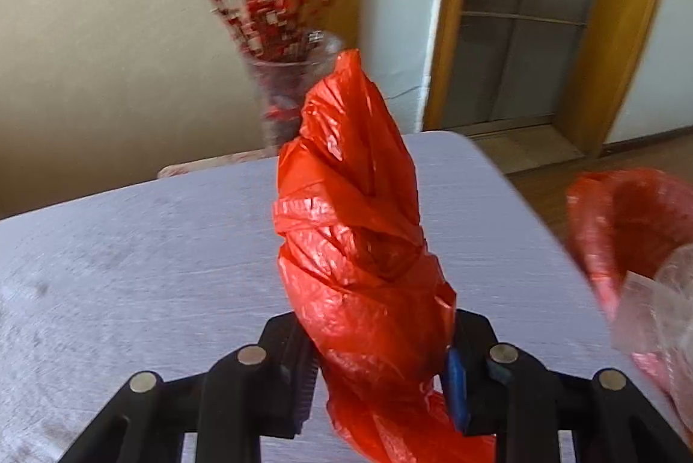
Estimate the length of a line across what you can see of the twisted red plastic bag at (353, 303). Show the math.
Actual size ≈ 3.9 cm
Edges: (299, 321), (444, 274)
Size in the image = √((444 − 299)² + (321 − 274)²) = 152 px
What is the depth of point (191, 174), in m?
0.310
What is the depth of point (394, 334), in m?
0.082
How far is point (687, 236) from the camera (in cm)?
35.0
